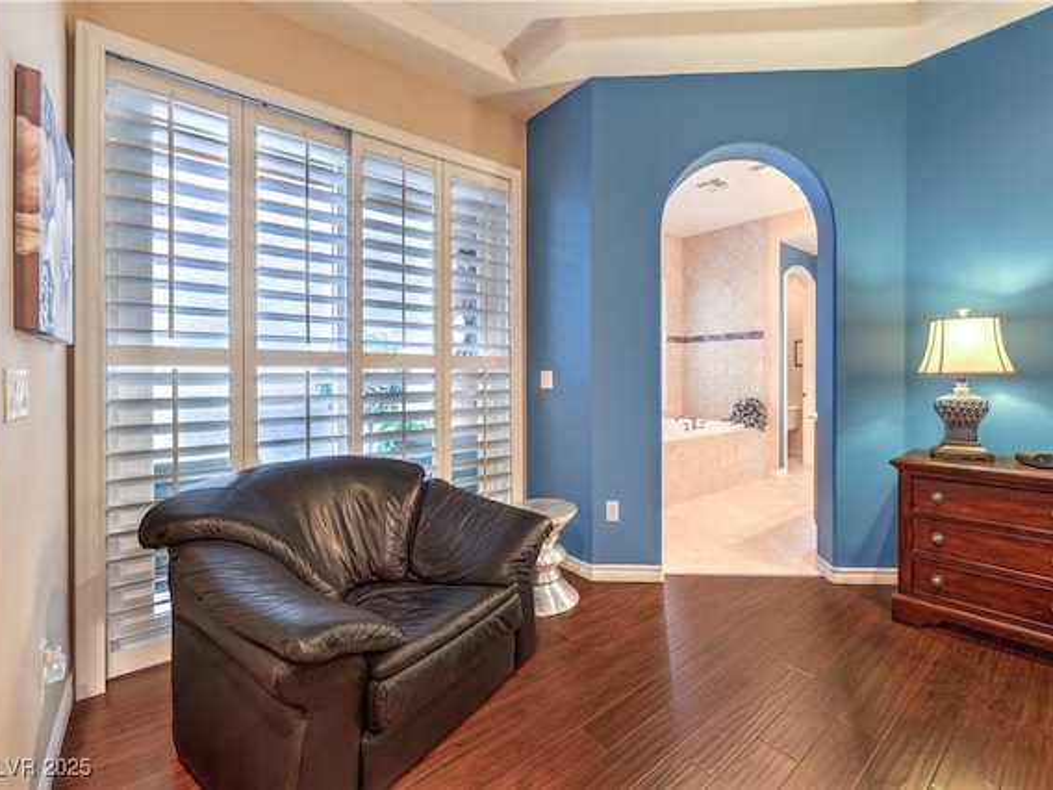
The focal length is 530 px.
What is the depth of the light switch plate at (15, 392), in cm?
121.6
